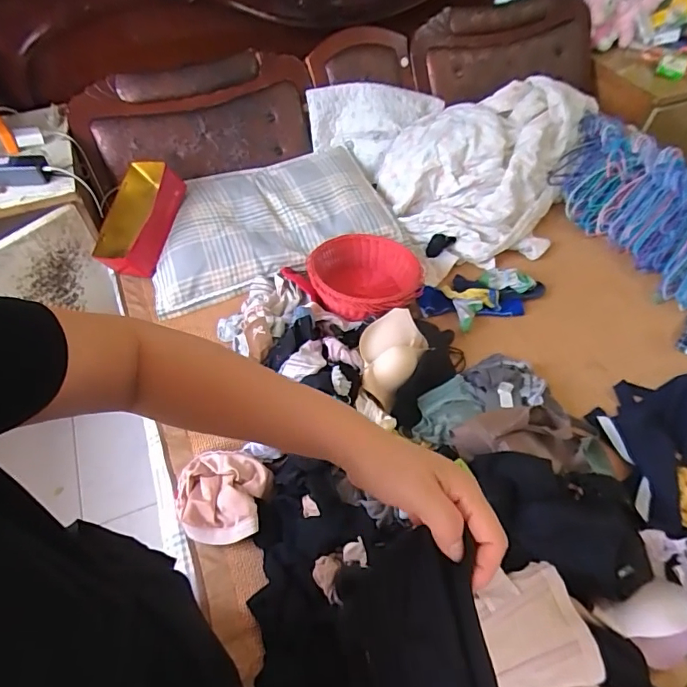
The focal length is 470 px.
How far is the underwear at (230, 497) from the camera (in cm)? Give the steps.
Opposite edges: (177, 484), (271, 483)
Actual span ≈ 17.5 cm
Span in pixels = √((271 - 177)² + (484 - 483)²) = 94 px
Distance from the camera = focal length · actual span / span in pixels = 470 · 17.5 / 94 = 87.5 cm
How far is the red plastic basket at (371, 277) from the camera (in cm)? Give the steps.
Opposite edges: (307, 274), (424, 274)
Actual span ≈ 29.7 cm
Span in pixels = 424 - 307 = 117 px
Distance from the camera = focal length · actual span / span in pixels = 470 · 29.7 / 117 = 119.3 cm
